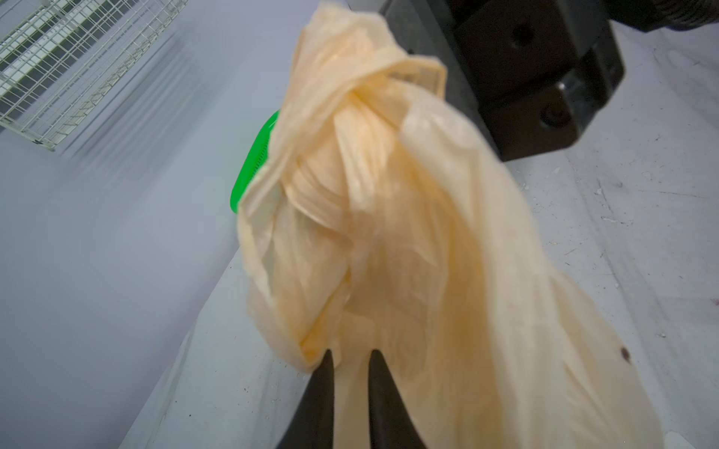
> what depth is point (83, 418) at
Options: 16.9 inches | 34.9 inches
16.9 inches
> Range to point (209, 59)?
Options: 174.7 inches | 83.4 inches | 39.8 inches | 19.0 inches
19.0 inches
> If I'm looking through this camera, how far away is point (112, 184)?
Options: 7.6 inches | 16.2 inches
16.2 inches
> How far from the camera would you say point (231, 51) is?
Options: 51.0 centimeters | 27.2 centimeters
51.0 centimeters
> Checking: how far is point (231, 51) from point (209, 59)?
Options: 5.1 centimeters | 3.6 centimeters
5.1 centimeters
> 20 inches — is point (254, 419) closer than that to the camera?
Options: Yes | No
Yes
